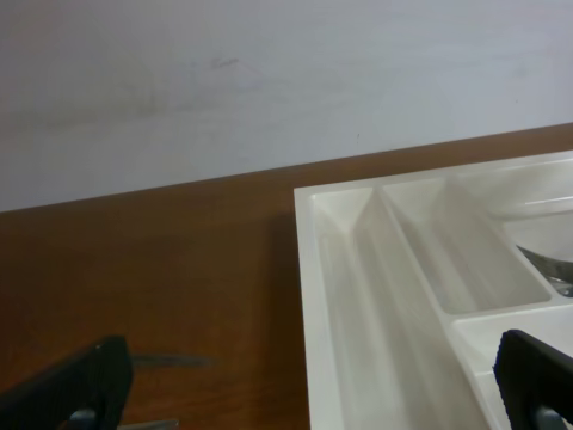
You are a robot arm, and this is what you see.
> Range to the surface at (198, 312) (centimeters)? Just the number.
36.1
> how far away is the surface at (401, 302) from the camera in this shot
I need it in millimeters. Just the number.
320
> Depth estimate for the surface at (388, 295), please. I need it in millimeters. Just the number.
338
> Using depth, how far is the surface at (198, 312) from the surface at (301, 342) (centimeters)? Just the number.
10.6
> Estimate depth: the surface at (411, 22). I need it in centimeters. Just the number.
52.9
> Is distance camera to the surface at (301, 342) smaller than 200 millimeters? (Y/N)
N.
